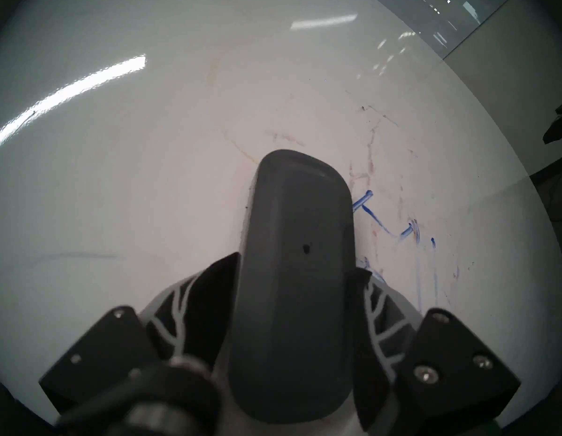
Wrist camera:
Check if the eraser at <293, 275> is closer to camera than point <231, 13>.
Yes.
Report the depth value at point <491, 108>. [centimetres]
133.6
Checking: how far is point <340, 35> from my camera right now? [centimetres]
25.6
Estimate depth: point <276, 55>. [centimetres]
18.5
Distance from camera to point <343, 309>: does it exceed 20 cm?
No.
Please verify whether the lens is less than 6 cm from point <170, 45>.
No.
